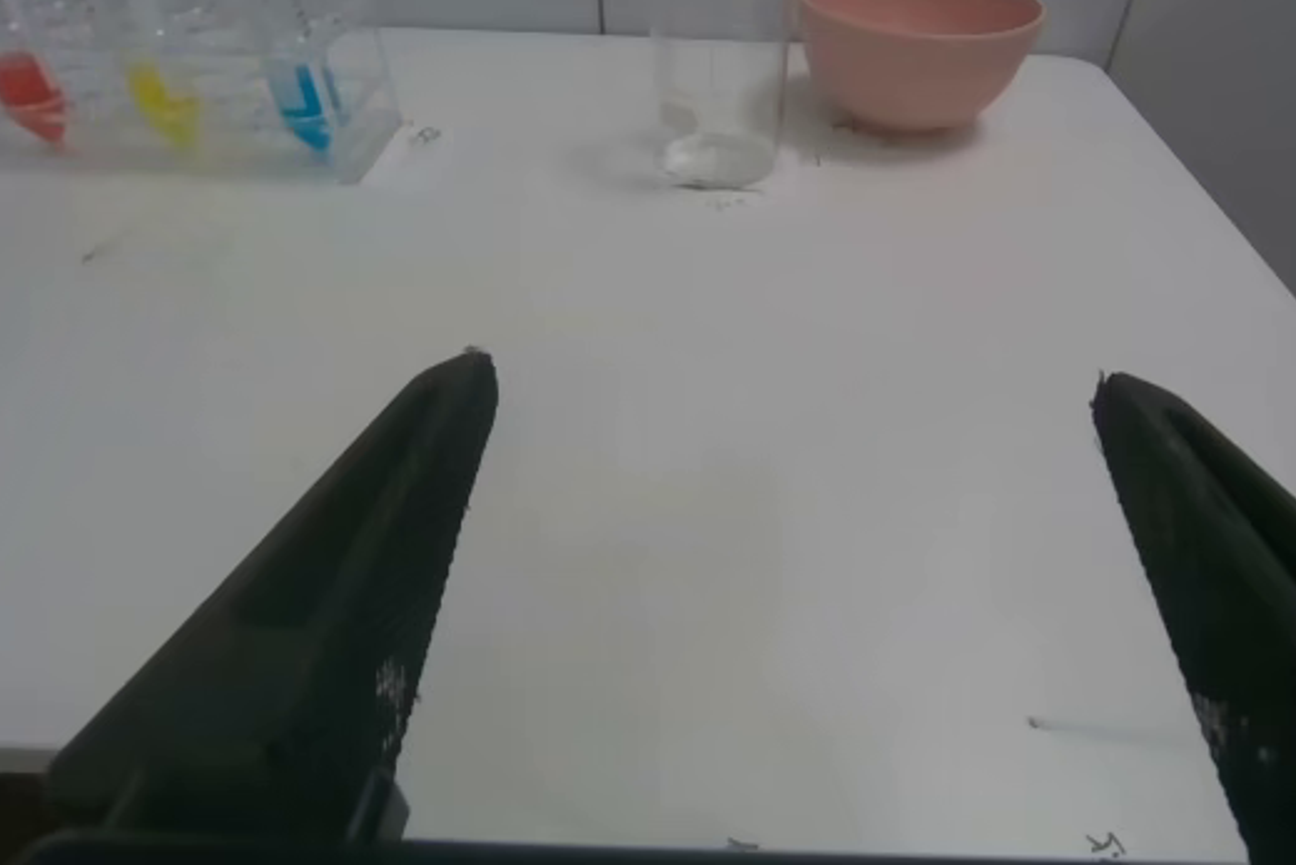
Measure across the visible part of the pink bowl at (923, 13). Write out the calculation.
Real size ≈ 12.7 cm
Opposite edges: (806, 49), (1030, 49)
Size in the image = 1030 - 806 = 224 px
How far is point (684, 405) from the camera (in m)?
0.32
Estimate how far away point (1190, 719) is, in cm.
23.3
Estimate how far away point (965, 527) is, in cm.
28.2
